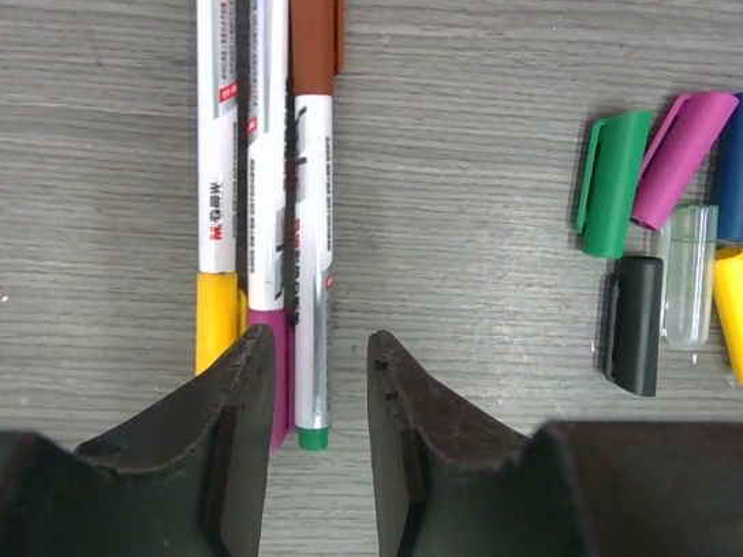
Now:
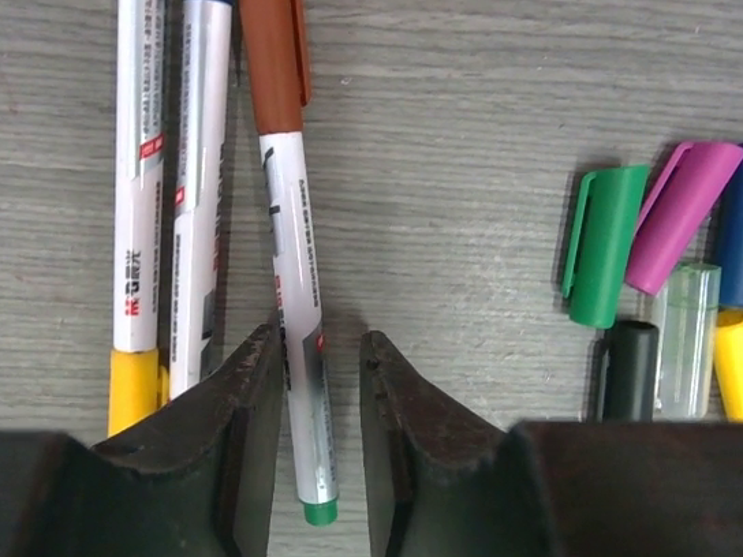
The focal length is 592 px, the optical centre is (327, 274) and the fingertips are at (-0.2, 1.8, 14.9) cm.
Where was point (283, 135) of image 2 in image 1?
[315, 96]
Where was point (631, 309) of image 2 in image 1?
[638, 245]
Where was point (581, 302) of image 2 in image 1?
[592, 237]
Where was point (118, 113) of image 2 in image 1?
[199, 62]
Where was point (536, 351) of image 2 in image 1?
[552, 283]
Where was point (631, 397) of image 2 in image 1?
[639, 328]
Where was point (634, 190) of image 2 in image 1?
[638, 136]
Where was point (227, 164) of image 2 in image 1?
[287, 112]
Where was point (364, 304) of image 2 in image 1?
[398, 238]
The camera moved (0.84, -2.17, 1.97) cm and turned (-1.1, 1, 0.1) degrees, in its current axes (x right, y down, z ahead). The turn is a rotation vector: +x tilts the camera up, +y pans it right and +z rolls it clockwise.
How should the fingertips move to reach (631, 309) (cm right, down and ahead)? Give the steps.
In image 1: (638, 245)
Lens distortion: small
Without the rotation = (638, 245) rotated by (1.1, -1, -0.1) degrees = (625, 233)
Parallax in y = 233 − 309 = -76 px
Pixels from centre = 233 − 274 = -41 px
Depth = (focal length × move down − pixels from centre × move ahead) / parallax = (592 × (-2.17) − (-41) × 1.97) / (-76) = (-1284.64 − (-80.77)) / (-76) = -1203.87 / (-76) = 15.8 cm
Right of the camera = (x − centre x) × depth / focal length = (631 − 327) × 15.8 / 592 = 8.1 cm
Down from the camera = (y − centre y) × depth / focal length = (309 − 274) × 15.8 / 592 = 0.9 cm
From the fingertips = (right, down, depth) − fingertips = (8.1, 0.9, 15.8) − (-0.2, 1.8, 14.9) = (8.3, -0.9, 0.9) cm
Is that point where the fingertips would close? no
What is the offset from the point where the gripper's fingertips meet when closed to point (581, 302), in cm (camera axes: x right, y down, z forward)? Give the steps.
In image 1: (592, 237)
Lens distortion: small
Without the rotation = (592, 237) rotated by (1.1, -1, -0.1) degrees = (580, 225)
Parallax in y = 225 − 302 = -77 px
Pixels from centre = 225 − 274 = -49 px
Depth = (focal length × move down − pixels from centre × move ahead) / parallax = (592 × (-2.17) − (-49) × 1.97) / (-77) = (-1284.64 − (-96.53)) / (-77) = -1188.11 / (-77) = 15.4 cm
Right of the camera = (x − centre x) × depth / focal length = (581 − 327) × 15.4 / 592 = 6.6 cm
Down from the camera = (y − centre y) × depth / focal length = (302 − 274) × 15.4 / 592 = 0.7 cm
From the fingertips = (right, down, depth) − fingertips = (6.6, 0.7, 15.4) − (-0.2, 1.8, 14.9) = (6.8, -1.1, 0.5) cm
Is that point where the fingertips would close? no
